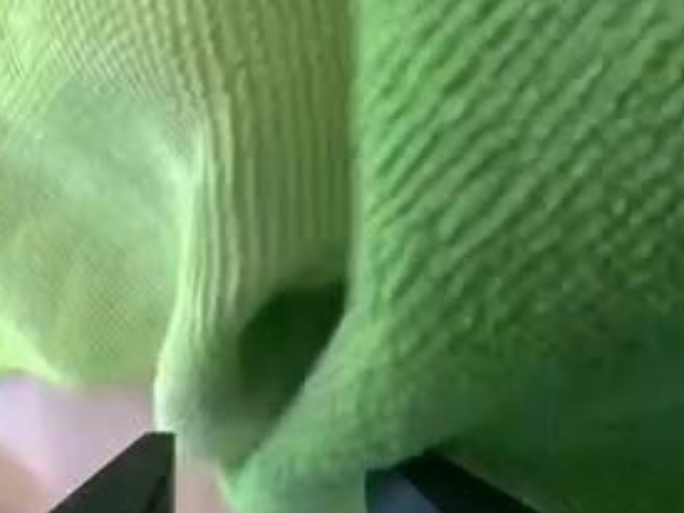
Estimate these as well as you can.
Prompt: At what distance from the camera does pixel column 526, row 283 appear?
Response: about 0.083 m

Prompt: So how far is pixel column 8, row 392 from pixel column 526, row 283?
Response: about 0.186 m

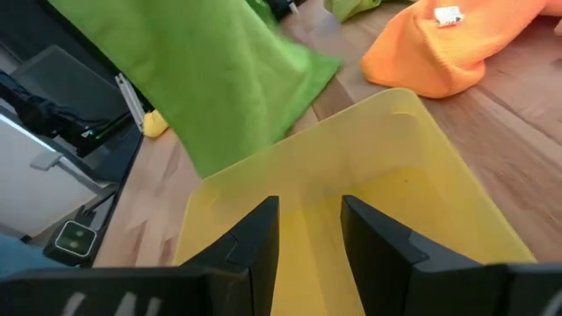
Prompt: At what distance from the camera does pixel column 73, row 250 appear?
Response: about 0.371 m

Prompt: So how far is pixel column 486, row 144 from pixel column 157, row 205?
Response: about 0.379 m

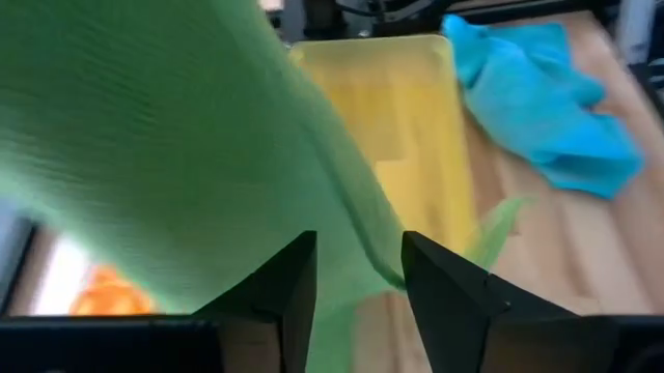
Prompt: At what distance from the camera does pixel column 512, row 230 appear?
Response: about 0.336 m

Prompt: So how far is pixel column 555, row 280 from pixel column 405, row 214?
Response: about 0.151 m

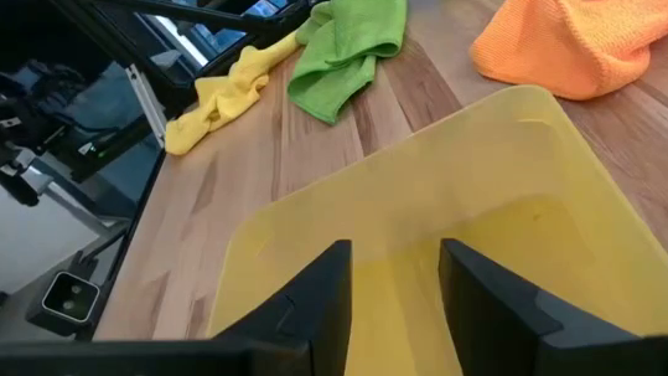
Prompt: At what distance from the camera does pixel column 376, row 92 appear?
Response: about 0.388 m

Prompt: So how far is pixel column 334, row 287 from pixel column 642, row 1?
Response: about 0.272 m

